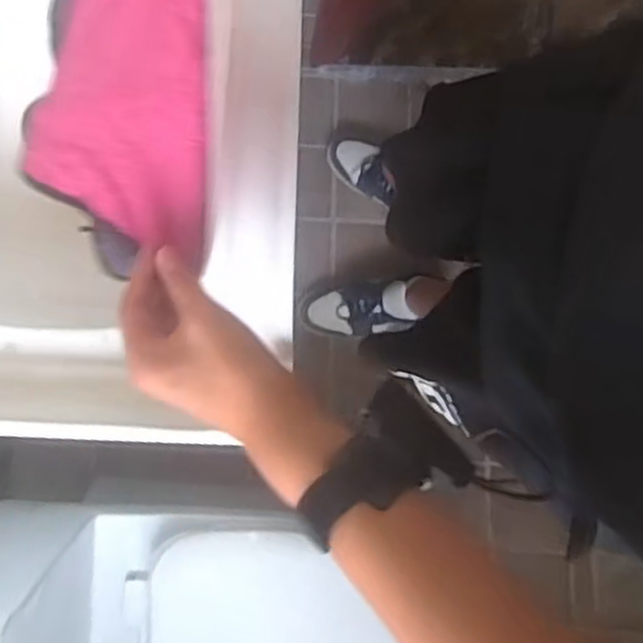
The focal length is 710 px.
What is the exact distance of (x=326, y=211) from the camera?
144.9 centimetres

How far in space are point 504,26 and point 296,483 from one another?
128.8cm

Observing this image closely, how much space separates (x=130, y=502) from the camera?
1119 millimetres

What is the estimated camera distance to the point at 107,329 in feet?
2.047

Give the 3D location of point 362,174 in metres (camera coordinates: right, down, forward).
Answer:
(0.077, -0.301, 1.387)

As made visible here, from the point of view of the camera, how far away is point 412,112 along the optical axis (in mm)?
1454

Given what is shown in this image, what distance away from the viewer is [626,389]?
374 mm

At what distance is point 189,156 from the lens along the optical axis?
1.579ft

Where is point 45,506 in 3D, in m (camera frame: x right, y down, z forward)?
(-0.400, 0.250, 1.054)

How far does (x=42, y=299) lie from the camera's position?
0.652 m

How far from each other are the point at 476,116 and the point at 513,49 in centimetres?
89.6

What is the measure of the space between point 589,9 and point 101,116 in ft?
4.144

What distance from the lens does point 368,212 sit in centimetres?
144.3

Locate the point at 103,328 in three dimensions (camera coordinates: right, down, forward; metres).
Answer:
(-0.195, 0.001, 0.626)

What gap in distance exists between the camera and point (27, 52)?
680mm

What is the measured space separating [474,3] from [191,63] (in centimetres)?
112.9

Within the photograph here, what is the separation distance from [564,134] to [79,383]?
42.4cm
